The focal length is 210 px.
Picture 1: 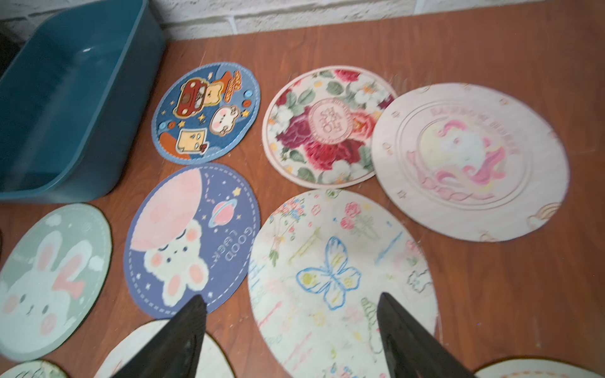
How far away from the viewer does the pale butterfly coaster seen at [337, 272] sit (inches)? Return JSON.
{"estimate_in": 8.3}
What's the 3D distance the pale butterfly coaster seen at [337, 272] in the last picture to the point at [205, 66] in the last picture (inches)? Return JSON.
{"estimate_in": 14.3}
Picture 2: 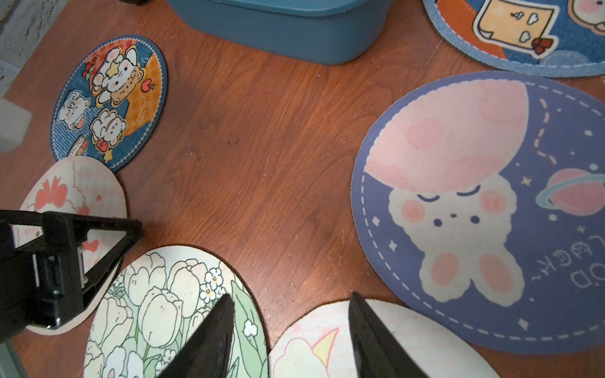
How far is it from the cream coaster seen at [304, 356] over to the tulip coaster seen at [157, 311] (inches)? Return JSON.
{"estimate_in": 5.3}
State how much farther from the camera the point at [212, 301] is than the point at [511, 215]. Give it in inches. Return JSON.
{"estimate_in": 1.5}
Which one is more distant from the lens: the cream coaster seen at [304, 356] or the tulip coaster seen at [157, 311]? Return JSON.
{"estimate": "tulip coaster"}
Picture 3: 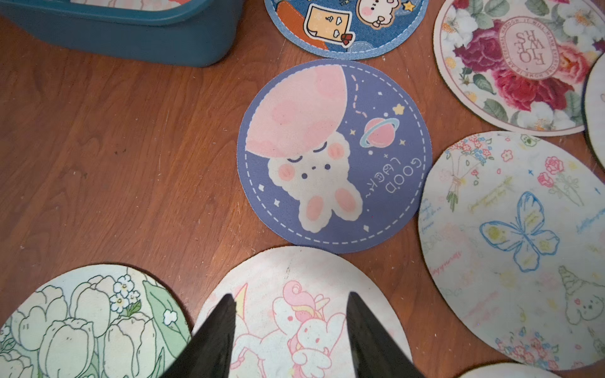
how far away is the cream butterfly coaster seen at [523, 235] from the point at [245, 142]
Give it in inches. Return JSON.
{"estimate_in": 9.9}
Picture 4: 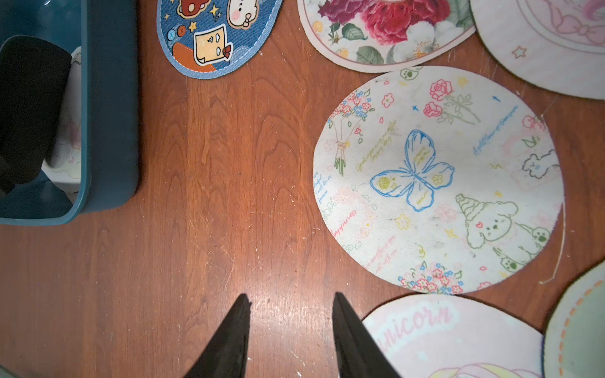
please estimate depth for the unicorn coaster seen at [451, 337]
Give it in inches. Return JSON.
{"estimate_in": 6.7}
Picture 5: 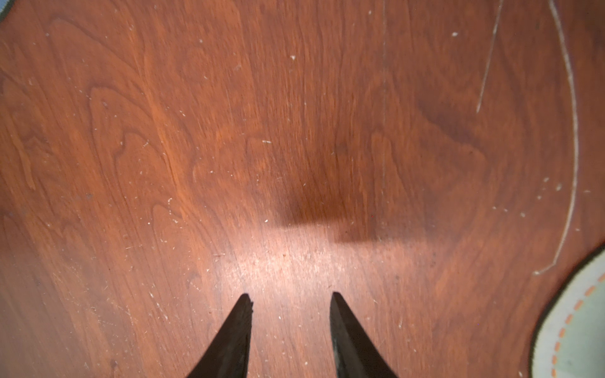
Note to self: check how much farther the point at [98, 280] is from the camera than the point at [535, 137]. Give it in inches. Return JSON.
{"estimate_in": 2.9}
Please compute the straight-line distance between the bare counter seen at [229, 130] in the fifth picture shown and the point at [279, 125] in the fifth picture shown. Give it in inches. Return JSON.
{"estimate_in": 1.1}
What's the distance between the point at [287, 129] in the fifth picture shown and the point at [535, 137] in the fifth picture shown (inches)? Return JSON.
{"estimate_in": 4.2}
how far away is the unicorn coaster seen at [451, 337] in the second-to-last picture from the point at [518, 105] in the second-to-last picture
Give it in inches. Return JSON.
{"estimate_in": 6.8}
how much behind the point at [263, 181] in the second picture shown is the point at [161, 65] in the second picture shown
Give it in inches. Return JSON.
{"estimate_in": 2.2}
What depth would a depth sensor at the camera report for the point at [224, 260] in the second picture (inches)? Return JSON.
{"estimate_in": 7.2}
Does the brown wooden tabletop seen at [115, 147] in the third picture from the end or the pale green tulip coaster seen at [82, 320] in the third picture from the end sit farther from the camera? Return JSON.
{"estimate": "brown wooden tabletop"}
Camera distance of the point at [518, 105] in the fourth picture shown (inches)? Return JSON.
{"estimate_in": 6.2}
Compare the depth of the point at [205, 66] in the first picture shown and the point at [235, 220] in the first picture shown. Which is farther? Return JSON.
{"estimate": "point at [205, 66] in the first picture shown"}
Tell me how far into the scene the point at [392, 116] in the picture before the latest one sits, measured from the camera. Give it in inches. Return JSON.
{"estimate_in": 7.2}
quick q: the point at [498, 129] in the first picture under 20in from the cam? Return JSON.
{"estimate": true}
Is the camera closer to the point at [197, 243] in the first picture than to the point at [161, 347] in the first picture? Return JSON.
{"estimate": false}
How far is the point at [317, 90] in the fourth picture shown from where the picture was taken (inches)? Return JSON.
{"estimate_in": 8.1}
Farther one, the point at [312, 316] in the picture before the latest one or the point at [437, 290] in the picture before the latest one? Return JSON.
{"estimate": "point at [312, 316] in the picture before the latest one"}
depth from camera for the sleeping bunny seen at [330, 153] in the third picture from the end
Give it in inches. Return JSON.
{"estimate_in": 7.7}
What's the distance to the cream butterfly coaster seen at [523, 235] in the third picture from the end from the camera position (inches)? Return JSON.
{"estimate_in": 7.0}
